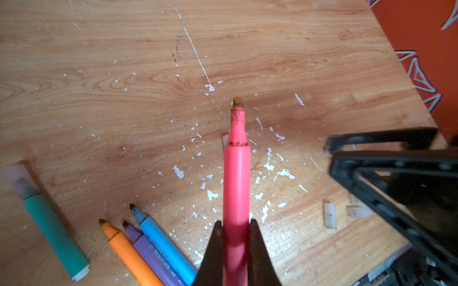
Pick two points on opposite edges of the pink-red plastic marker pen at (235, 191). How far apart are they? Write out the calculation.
True size ≈ 1.4 cm
Endpoints: (223, 191), (249, 192)
Apparent size = √((249 − 223)² + (192 − 191)²) = 26 px
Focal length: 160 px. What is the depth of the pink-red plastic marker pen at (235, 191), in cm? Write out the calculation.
Distance = focal length × true size / apparent size = 160 × 1.4 / 26 = 8.6 cm
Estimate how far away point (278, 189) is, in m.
0.258
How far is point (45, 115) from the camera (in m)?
0.207
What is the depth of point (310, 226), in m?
0.255
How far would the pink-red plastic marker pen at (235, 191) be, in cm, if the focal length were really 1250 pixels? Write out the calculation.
Distance = focal length × true size / apparent size = 1250 × 1.4 / 26 = 67.3 cm
